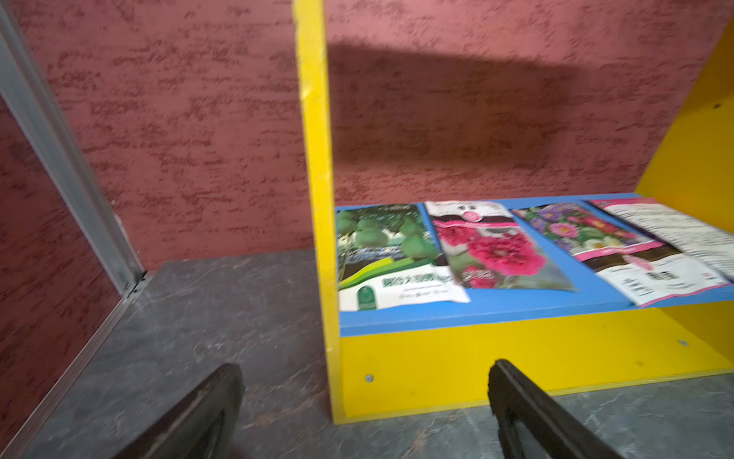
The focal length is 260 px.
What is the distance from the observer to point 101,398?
29.5 cm

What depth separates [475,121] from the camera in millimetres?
492

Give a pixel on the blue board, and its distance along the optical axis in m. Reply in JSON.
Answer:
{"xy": [515, 308], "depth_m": 0.219}

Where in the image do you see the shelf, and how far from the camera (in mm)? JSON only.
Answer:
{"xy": [436, 373], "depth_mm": 311}

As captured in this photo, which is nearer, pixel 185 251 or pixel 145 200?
pixel 145 200

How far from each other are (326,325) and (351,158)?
340 millimetres

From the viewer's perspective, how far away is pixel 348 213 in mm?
353

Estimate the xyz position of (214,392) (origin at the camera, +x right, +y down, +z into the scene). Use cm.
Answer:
(-4.6, 4.8, 8.0)

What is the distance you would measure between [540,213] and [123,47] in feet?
2.000

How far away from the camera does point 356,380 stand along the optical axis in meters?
0.301

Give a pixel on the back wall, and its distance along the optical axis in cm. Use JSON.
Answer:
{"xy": [436, 99], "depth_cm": 45.8}

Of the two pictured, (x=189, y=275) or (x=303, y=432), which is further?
(x=189, y=275)

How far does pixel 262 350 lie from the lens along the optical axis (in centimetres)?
34.6

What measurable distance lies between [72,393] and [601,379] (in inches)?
24.60

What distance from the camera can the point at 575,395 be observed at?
0.984 feet

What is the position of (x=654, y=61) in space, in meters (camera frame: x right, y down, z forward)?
(0.569, -0.306, 0.505)

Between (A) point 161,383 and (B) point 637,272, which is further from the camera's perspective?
(A) point 161,383

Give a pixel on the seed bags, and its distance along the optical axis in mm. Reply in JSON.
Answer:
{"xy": [381, 253], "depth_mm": 274}

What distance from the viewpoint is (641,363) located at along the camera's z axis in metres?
0.324

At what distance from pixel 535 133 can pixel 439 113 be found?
0.734 ft

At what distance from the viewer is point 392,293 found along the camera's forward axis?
0.748 ft
